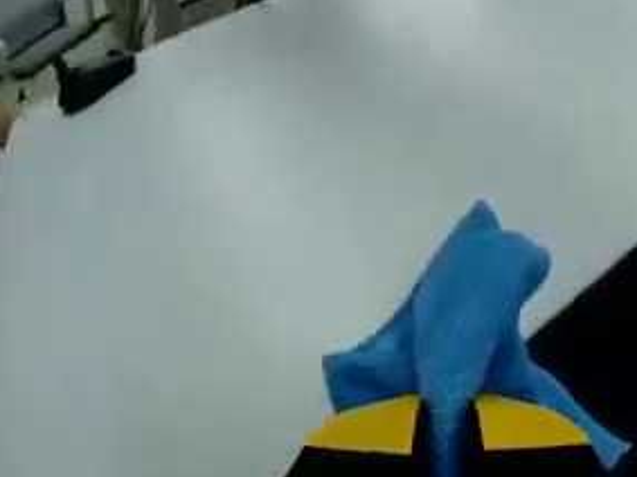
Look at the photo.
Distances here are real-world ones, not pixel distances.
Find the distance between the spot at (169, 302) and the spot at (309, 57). My estimate is 255 millimeters.
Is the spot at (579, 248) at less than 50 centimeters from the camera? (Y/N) Y
